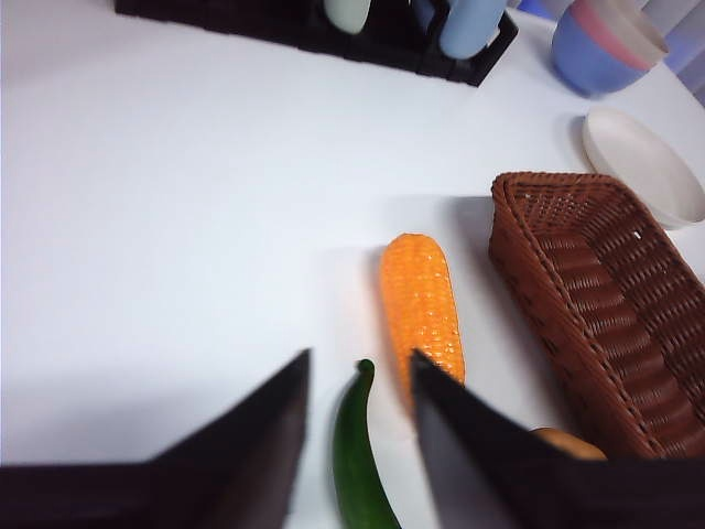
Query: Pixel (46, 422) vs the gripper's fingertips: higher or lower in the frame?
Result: lower
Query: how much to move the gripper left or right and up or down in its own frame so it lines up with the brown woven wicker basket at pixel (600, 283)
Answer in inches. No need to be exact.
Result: right: 9; down: 4
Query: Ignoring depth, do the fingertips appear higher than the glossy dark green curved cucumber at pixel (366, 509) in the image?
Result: yes
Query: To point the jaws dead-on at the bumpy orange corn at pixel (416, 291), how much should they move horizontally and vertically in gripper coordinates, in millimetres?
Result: right: 37; down: 58
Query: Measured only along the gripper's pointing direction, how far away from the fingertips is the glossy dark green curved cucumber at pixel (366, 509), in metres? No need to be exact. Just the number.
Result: 0.08
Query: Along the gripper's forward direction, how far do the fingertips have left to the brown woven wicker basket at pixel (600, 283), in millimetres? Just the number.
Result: 306
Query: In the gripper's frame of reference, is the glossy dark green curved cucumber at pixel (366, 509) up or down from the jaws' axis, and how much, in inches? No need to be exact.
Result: down: 5
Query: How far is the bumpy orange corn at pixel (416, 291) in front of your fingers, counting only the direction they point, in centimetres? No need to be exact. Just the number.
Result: 18
